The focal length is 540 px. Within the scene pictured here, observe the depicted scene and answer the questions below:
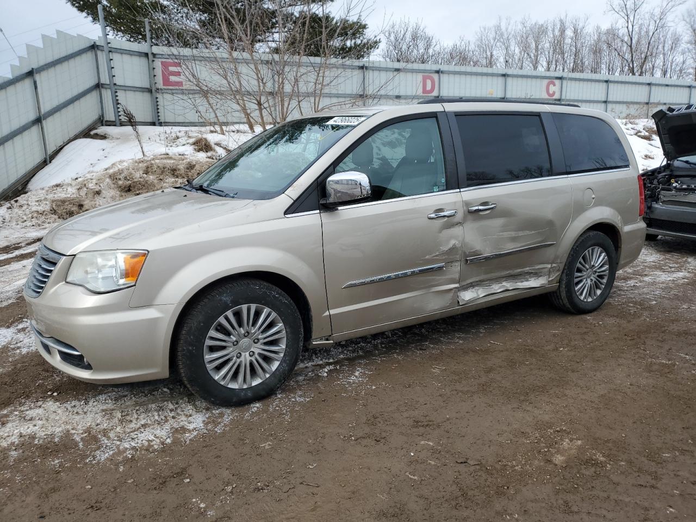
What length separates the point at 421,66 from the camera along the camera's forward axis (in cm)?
1914

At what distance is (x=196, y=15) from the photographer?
10.2 metres

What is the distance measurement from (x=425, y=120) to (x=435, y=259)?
40.4 inches

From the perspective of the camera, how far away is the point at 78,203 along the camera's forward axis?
9.60 m

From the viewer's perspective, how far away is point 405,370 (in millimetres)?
3877

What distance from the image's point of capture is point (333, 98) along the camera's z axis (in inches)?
667

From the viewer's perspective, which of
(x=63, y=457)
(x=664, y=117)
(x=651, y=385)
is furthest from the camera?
(x=664, y=117)

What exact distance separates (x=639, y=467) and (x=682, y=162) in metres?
6.21

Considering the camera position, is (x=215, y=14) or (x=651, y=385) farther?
(x=215, y=14)

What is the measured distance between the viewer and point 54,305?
307 cm

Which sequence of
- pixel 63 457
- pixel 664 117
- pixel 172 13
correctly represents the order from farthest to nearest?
pixel 172 13
pixel 664 117
pixel 63 457

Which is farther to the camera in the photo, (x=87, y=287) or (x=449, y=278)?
(x=449, y=278)

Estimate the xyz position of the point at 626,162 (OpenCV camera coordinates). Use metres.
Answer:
(2.60, -0.92, 5.07)

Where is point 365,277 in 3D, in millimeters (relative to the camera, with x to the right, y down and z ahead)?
(119, 111, 3648)

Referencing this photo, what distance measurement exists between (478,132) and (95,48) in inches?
477

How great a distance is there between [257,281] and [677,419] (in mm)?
2624

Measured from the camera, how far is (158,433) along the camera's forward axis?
10.2 feet

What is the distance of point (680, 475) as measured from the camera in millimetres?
2678

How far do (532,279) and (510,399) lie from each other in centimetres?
142

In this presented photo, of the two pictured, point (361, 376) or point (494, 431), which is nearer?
point (494, 431)

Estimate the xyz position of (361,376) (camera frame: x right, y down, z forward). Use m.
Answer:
(0.09, 0.81, 3.79)

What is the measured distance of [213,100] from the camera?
14.5 meters

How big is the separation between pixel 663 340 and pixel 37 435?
4558 millimetres
